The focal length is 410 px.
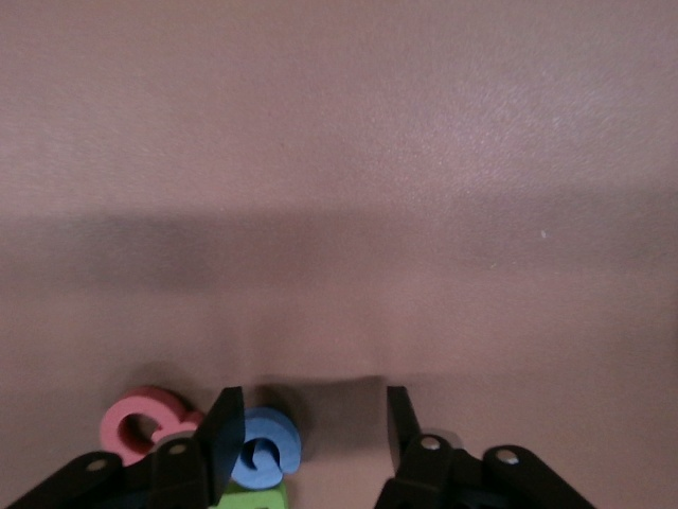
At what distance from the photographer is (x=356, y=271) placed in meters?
0.16

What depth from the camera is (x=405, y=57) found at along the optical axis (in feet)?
0.48

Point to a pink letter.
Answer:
(144,424)

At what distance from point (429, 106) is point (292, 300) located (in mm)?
89

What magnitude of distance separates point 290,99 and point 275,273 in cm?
6.5

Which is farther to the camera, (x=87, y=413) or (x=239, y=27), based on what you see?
(x=87, y=413)

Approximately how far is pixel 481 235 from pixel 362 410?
8.4 centimetres

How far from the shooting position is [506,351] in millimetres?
162

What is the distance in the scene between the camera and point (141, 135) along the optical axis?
15.0cm

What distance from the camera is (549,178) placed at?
15.2 cm

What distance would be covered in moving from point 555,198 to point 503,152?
27 millimetres

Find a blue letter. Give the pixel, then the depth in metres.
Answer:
[267,446], 0.163 metres

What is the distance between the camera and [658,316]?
160 millimetres

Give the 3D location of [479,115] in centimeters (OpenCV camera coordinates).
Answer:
(5.0, -5.1, 14.9)

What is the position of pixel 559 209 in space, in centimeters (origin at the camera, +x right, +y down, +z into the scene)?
(8.2, -1.8, 15.4)

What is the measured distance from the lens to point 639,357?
0.16 meters

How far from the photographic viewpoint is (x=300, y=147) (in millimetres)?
151

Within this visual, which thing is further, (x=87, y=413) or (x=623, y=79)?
(x=87, y=413)
